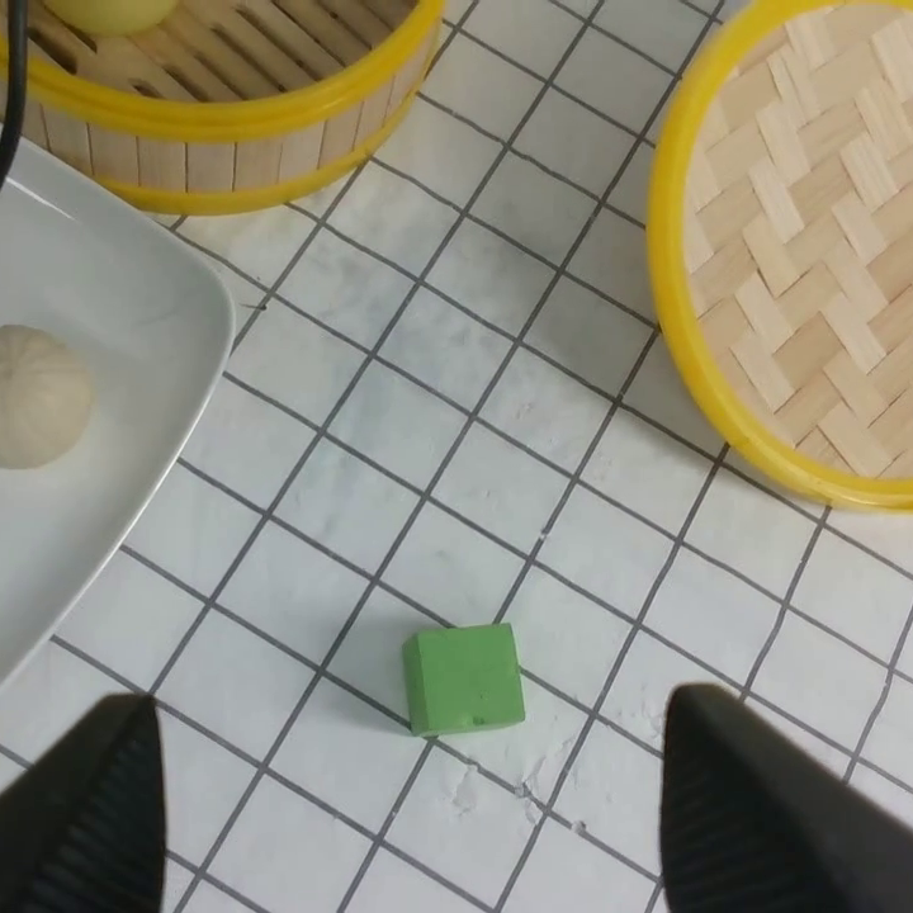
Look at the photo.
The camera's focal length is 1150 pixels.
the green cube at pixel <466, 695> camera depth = 15.4 inches.
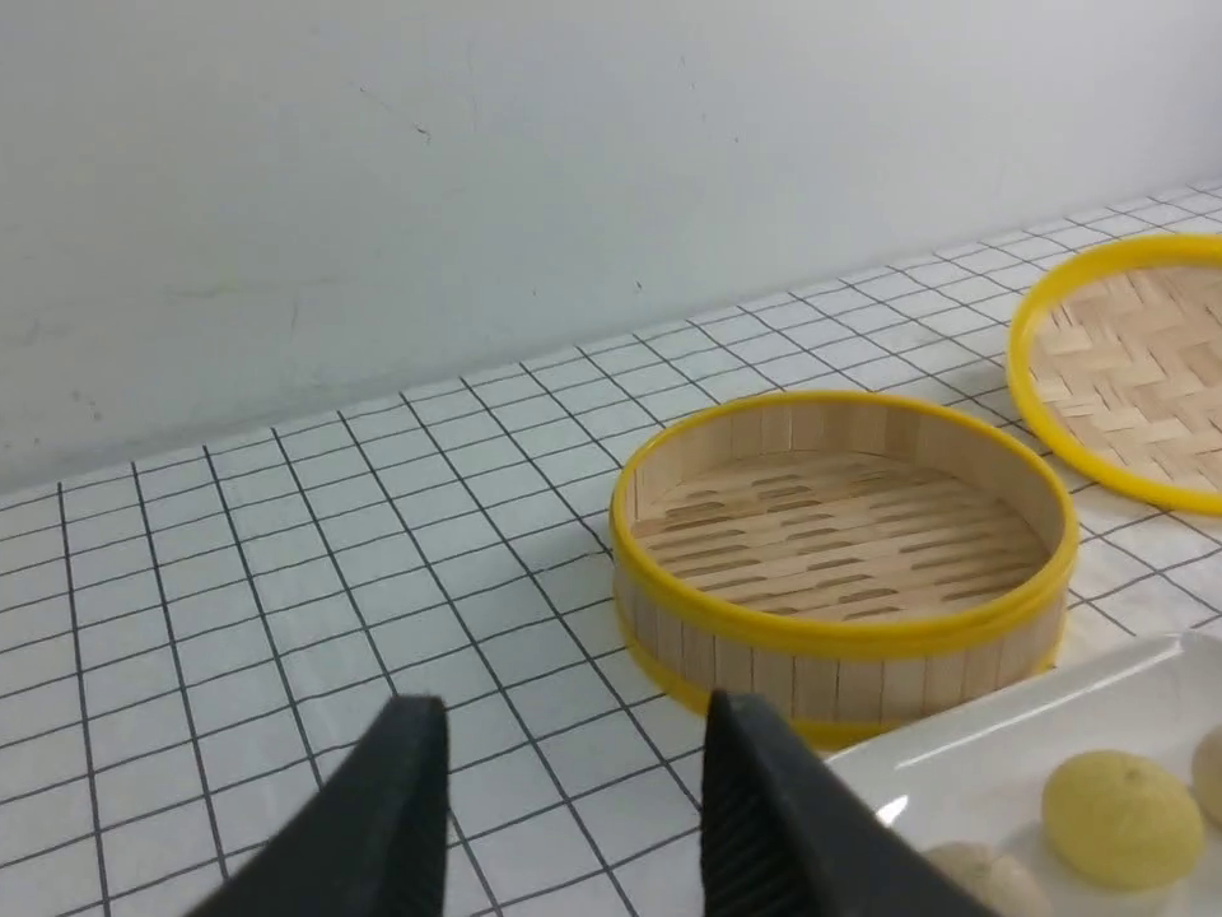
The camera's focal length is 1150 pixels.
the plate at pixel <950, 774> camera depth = 19.4 inches.
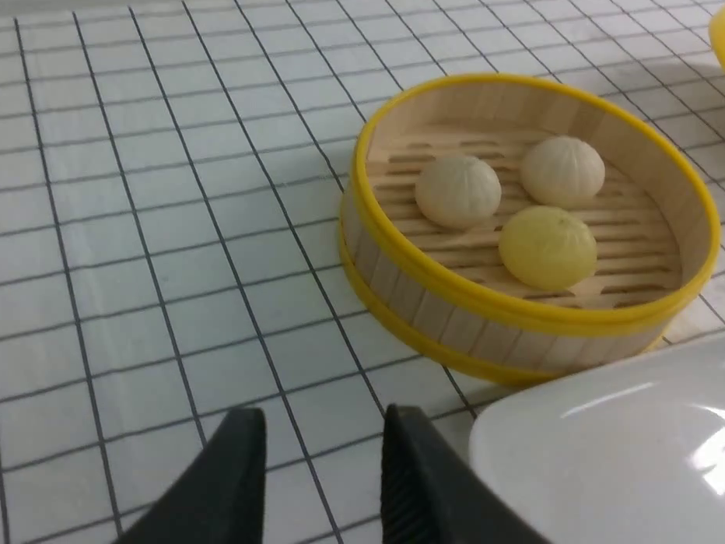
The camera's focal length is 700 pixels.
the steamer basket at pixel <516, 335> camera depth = 14.6 inches.
